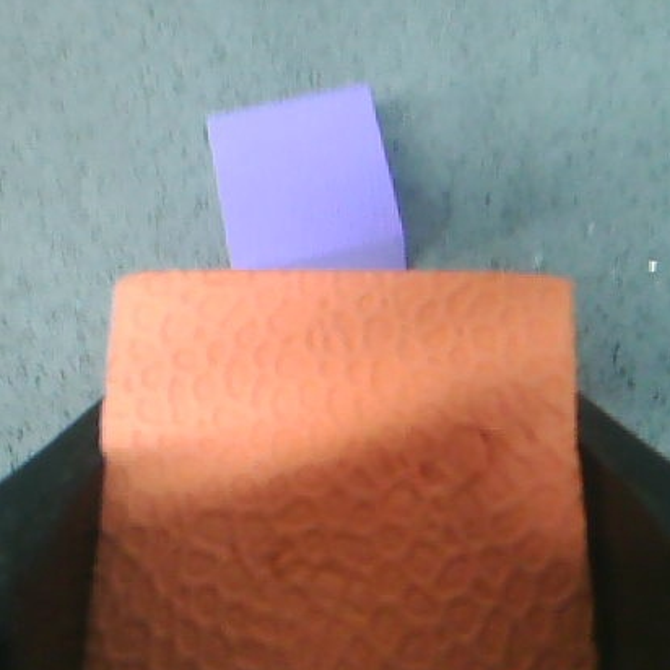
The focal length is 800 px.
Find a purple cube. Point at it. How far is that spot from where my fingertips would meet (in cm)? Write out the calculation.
Where the fingertips would meet: at (334, 491), depth: about 11.6 cm
Purple cube: at (306, 189), depth: about 27.0 cm
Forward = object depth - fingertip depth = 27.0 - 11.6 = 15.4 cm
Right of the fingertips: about -1.0 cm
Down from the fingertips: about -5.8 cm
Total distance = sqrt(forward^2 + right^2 + down^2) = sqrt(15.4^2 + (-1.0)^2 + (-5.8)^2) = 16.5 cm
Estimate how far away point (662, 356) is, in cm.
30.3
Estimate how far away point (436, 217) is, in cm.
32.5
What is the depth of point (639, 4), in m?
0.34
